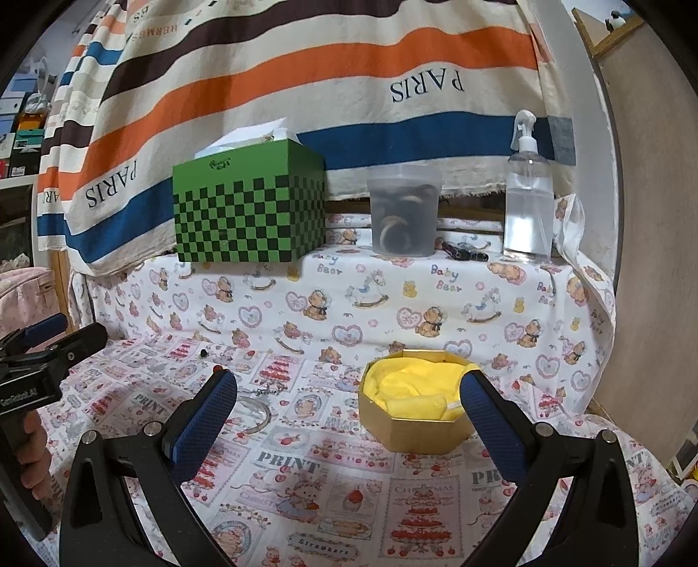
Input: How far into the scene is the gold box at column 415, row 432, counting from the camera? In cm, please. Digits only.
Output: 19.0
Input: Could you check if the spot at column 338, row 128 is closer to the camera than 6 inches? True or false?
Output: False.
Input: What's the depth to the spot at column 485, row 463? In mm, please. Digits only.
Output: 166
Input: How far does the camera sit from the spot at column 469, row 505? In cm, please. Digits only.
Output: 13.5
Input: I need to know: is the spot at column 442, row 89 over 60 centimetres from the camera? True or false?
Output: False.
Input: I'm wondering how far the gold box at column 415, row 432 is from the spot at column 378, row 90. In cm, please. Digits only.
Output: 42.9
